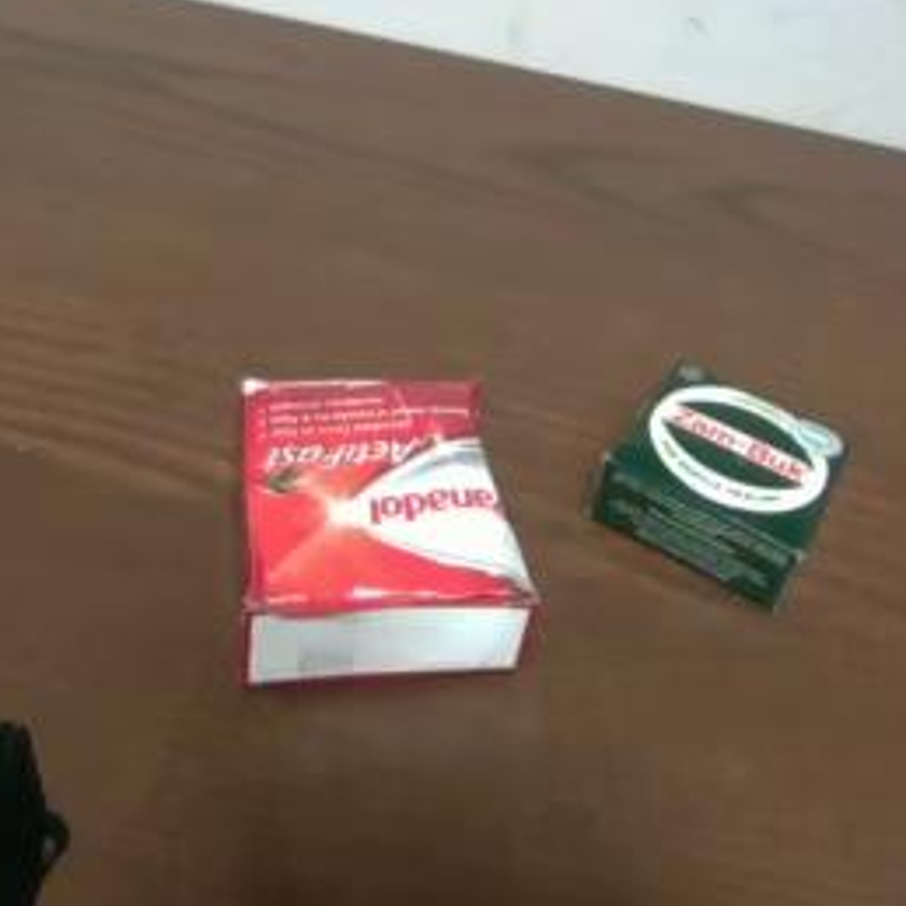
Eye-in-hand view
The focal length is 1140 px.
(1) With the gripper opened to 3.1 centimeters, will the red packet located at (390,589) fit between the fingers?
A: Yes B: No
Solution: B
